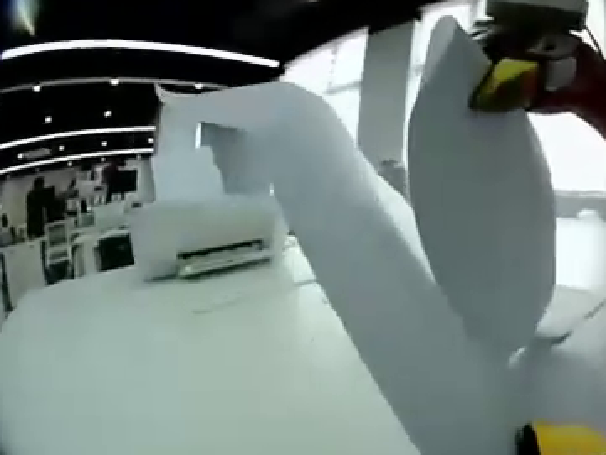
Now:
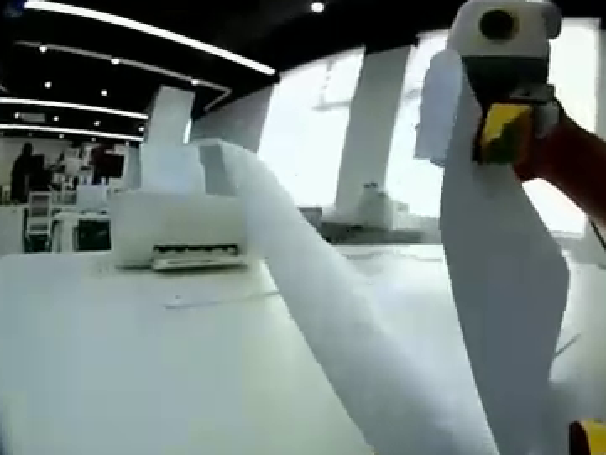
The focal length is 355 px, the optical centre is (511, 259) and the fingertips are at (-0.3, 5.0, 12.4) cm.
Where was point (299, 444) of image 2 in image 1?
[342, 437]
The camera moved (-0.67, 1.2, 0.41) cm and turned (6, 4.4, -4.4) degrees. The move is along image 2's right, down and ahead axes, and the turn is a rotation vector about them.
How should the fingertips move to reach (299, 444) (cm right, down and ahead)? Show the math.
Match in image 1: (342, 437)
Lens distortion: too large to triangulate
Depth by eye ≈ 16.0 cm
Right of the camera ≈ -12.5 cm
Down from the camera ≈ 10.9 cm
From the fingertips = (right, down, depth) − fingertips = (-12.5, 10.9, 16.0) − (-0.3, 5.0, 12.4) = (-12.2, 5.9, 3.6) cm
Between the fingers? no
